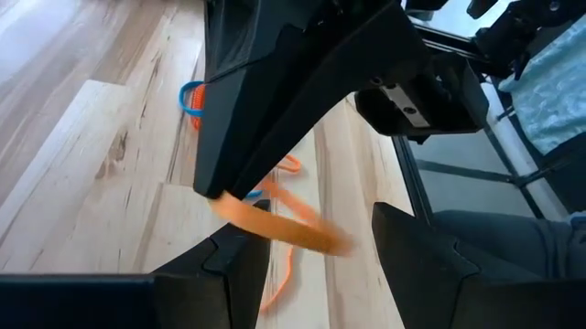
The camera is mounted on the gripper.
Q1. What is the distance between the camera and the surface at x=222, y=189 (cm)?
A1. The camera is 7.9 centimeters from the surface at x=222, y=189.

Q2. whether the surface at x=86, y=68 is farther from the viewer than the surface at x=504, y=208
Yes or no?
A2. No.

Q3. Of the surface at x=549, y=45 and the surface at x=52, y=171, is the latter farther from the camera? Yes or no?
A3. No.

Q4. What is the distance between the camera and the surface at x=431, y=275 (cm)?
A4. Somewhere near 6.8 centimeters.

